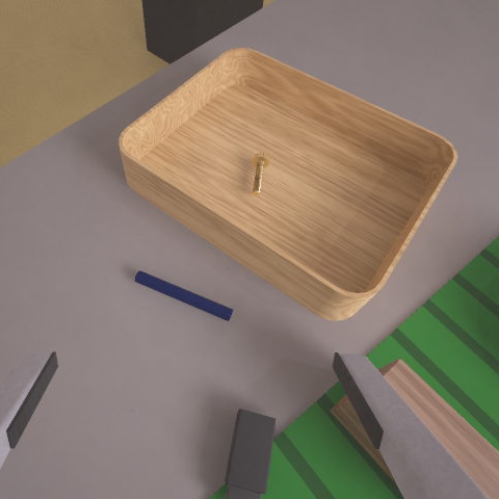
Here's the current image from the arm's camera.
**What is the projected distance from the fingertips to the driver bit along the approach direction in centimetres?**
Ignoring sideways offset, the driver bit is ahead of the fingertips along the approach axis by 16 centimeters.

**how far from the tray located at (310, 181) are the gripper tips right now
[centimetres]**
Measured from the fingertips, the tray is 26 centimeters away.

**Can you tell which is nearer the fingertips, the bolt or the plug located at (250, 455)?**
Of the bolt and the plug located at (250, 455), the manipulator's fingertips sit nearer to the plug.

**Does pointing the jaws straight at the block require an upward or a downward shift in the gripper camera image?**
In this camera frame, the fingers aim at the block once they move down.

